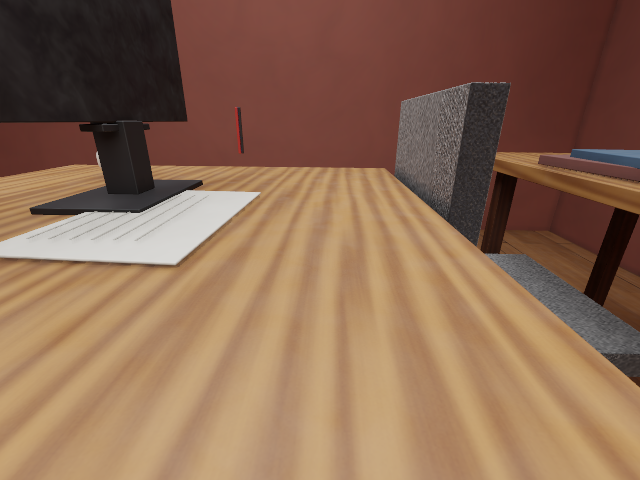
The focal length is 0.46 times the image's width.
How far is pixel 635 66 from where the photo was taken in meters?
1.966

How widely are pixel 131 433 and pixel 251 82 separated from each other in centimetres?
259.1

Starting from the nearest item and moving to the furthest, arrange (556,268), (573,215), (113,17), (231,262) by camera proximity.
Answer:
(231,262)
(113,17)
(556,268)
(573,215)

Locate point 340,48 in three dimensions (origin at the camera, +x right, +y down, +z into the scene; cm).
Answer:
(15.1, -140.9, 224.8)

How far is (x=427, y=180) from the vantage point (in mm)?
653

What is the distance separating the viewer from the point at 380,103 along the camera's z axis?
2.374 m

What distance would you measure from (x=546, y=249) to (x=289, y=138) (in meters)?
2.163

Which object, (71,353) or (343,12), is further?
(343,12)

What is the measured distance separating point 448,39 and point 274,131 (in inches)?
56.73

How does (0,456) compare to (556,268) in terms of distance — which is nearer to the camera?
(0,456)

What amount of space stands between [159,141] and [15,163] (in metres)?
1.305

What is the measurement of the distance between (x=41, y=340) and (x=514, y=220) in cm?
312.5

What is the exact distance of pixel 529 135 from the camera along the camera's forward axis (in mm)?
2426

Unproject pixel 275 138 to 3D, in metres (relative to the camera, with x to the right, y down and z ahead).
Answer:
(-0.363, -0.827, 2.491)

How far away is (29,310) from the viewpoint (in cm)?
24.7

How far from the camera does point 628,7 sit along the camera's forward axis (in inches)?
79.49

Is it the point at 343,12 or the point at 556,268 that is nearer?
the point at 556,268

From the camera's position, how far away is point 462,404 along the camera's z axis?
0.551ft

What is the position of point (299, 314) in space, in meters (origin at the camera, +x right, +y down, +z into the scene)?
(-0.016, 0.060, 0.245)

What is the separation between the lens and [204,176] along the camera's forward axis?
83.8 cm

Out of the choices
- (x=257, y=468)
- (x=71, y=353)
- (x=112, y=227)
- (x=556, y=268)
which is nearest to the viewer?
(x=257, y=468)

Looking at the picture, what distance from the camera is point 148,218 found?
459 mm

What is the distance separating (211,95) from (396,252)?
2509 millimetres
